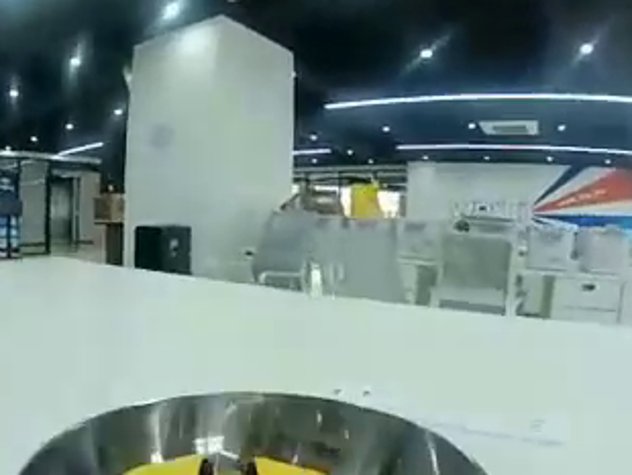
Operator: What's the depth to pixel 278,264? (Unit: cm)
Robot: 254.9 cm
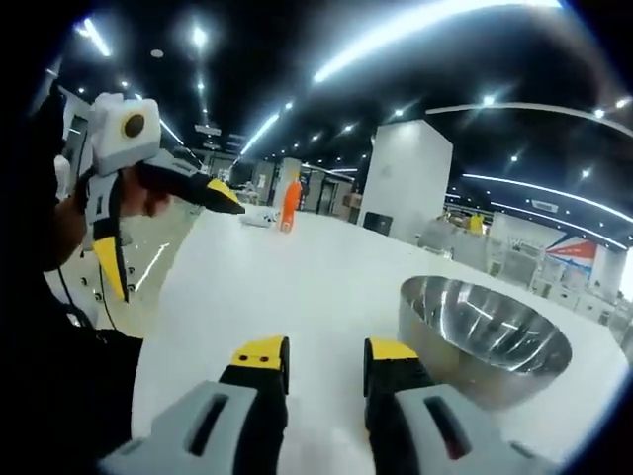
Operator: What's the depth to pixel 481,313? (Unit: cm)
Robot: 18.2 cm
